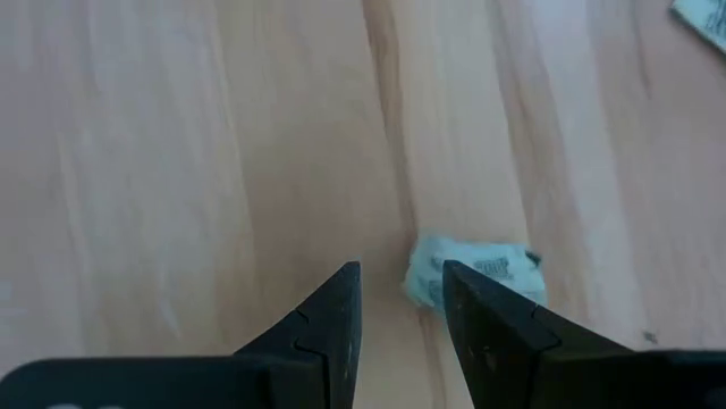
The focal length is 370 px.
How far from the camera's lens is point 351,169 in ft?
0.396

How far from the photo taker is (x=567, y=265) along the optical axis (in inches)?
5.49

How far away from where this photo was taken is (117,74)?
0.105 meters

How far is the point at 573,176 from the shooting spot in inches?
5.66

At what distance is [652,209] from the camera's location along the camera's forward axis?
0.502 ft

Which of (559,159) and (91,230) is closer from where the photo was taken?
(91,230)

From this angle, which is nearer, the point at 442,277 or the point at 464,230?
the point at 442,277

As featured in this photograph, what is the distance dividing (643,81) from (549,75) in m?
0.050

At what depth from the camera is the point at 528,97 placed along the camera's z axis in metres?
0.141

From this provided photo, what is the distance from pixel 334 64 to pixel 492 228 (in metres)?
0.080

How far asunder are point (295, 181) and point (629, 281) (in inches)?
5.40

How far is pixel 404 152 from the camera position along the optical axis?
0.126 metres

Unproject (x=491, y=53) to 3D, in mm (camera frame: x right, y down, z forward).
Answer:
(48, -58, 139)

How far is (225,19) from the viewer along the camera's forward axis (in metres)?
0.114

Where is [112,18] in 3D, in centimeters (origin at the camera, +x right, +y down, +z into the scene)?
(-7.4, -5.5, 10.6)

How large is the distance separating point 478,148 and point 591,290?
0.071 m

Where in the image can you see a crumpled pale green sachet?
(474, 265)

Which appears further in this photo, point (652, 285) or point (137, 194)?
point (652, 285)
